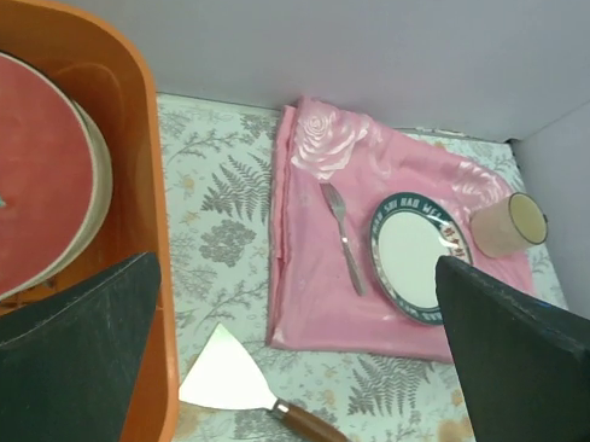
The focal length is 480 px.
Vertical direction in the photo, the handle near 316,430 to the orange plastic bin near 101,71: up.
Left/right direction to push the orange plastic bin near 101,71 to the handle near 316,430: right.
